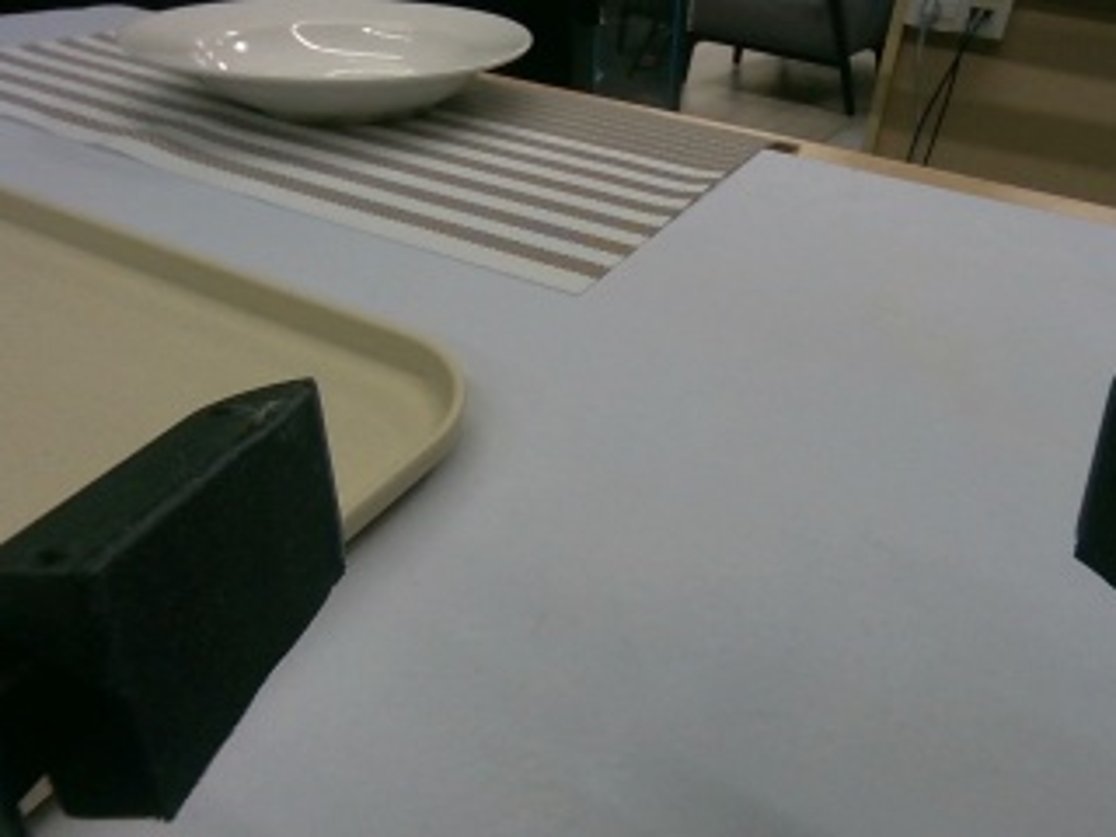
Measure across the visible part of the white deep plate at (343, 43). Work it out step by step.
True size ~ 17.5 cm
Edge pixels: (141, 61), (507, 61)
Apparent size = 507 - 141 = 366 px
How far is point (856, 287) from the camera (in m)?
0.29
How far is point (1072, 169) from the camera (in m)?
1.37
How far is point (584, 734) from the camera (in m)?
0.14
